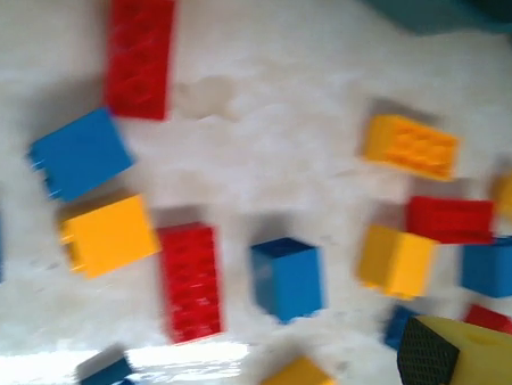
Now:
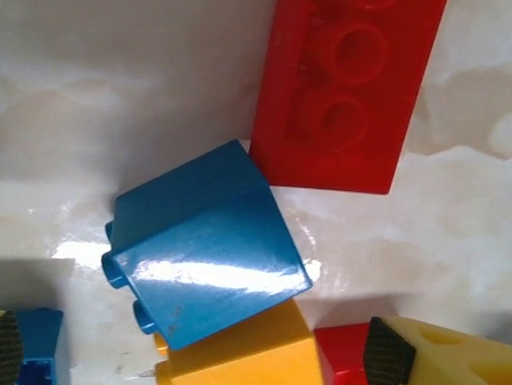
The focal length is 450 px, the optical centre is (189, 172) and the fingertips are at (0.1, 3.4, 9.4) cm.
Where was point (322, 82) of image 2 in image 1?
[129, 71]
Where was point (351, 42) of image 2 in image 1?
[139, 54]
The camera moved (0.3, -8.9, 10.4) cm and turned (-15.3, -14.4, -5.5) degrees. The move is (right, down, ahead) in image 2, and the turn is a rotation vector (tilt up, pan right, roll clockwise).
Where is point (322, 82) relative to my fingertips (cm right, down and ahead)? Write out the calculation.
In image 1: (129, 71)
Lens distortion: small
Without the rotation = (129, 71) rotated by (15.3, 14.4, 5.5) degrees = (260, -68)
Parallax in y = -68 - 82 = -150 px
Pixels from centre = -68 - 172 = -240 px
Depth = (focal length * move down - pixels from centre * move ahead) / parallax = (450 * (-8.9) - (-240) * 10.4) / (-150) = (-4005 - (-2496)) / (-150) = -1509 / (-150) = 10.1 cm
Right of the camera = (x - centre x) * depth / focal length = (322 - 189) * 10.1 / 450 = 3.0 cm
Down from the camera = (y - centre y) * depth / focal length = (82 - 172) * 10.1 / 450 = -2.0 cm
From the fingertips = (right, down, depth) - fingertips = (3.0, -2.0, 10.1) - (0.1, 3.4, 9.4) = (2.9, -5.4, 0.7) cm
Between the fingers? no
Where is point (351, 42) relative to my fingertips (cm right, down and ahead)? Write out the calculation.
In image 1: (139, 54)
Lens distortion: small
Without the rotation = (139, 54) rotated by (15.3, 14.4, 5.5) degrees = (274, -89)
Parallax in y = -89 - 42 = -131 px
Pixels from centre = -89 - 172 = -261 px
Depth = (focal length * move down - pixels from centre * move ahead) / parallax = (450 * (-8.9) - (-261) * 10.4) / (-131) = (-4005 - (-2714.4)) / (-131) = -1290.6 / (-131) = 9.9 cm
Right of the camera = (x - centre x) * depth / focal length = (351 - 189) * 9.9 / 450 = 3.6 cm
Down from the camera = (y - centre y) * depth / focal length = (42 - 172) * 9.9 / 450 = -2.9 cm
From the fingertips = (right, down, depth) - fingertips = (3.6, -2.9, 9.9) - (0.1, 3.4, 9.4) = (3.5, -6.3, 0.5) cm
Between the fingers? no
